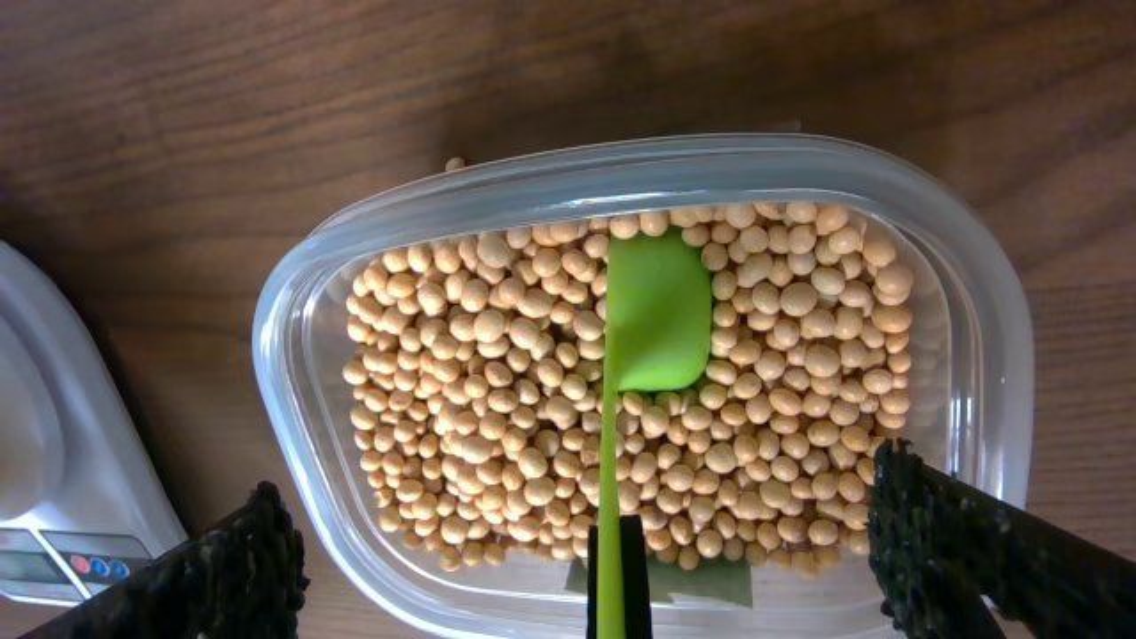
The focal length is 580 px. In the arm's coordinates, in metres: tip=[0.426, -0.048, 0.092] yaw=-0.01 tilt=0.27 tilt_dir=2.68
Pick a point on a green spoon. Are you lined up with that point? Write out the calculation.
Green spoon: pixel (657, 352)
Spot straight below the gripper: (613, 397)
Gap right in the picture ≈ 0.010 m
Gap up in the picture ≈ 0.013 m
Picture right, in the arm's axes = (cos(yaw), sin(yaw)) = (cos(-0.01), sin(-0.01)) = (1.000, -0.010)
Picture up, in the arm's axes = (-sin(yaw), cos(yaw)) = (0.010, 1.000)
Move = gap right · picture right + gap up · picture up = 0.010 · (1.000, -0.010) + 0.013 · (0.010, 1.000) = (0.010, 0.013) m
Target = tip + move = (0.426, -0.048) + (0.010, 0.013) = (0.436, -0.035) m
Length of the move = √(0.010² + 0.013²) = 0.016 m
Lined up (within 0.02 m)? 0.016 < 0.02, so yes
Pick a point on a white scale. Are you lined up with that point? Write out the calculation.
White scale: pixel (89, 520)
Spot straight below the gripper: (613, 397)
Gap right in the picture ≈ -0.253 m
Gap up in the picture ≈ -0.115 m
Picture right, in the arm's axes = (cos(yaw), sin(yaw)) = (cos(-0.01), sin(-0.01)) = (1.000, -0.010)
Picture up, in the arm's axes = (-sin(yaw), cos(yaw)) = (0.010, 1.000)
Move = gap right · picture right + gap up · picture up = -0.253 · (1.000, -0.010) + (-0.115) · (0.010, 1.000) = (-0.254, -0.112) m
Target = tip + move = (0.426, -0.048) + (-0.254, -0.112) = (0.172, -0.160) m
Length of the move = √((-0.254)² + (-0.112)²) = 0.278 m
Lined up (within 0.02 m)? 0.278 ≥ 0.02, so no
